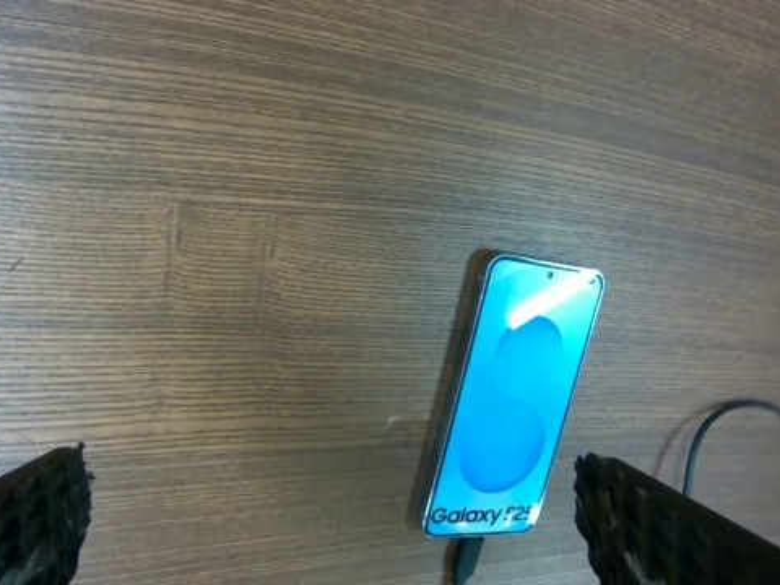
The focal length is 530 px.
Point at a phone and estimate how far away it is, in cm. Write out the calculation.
Position in the image: (540, 294)
Edge pixels: (482, 535), (546, 261)
Span in pixels = √((546 - 482)² + (535 - 261)²) = 281 px
True span ≈ 14.5 cm
Distance = focal length · true span / span in pixels = 530 · 14.5 / 281 = 27.3 cm
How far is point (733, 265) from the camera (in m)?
0.305
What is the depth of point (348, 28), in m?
0.202
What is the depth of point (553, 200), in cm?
25.2
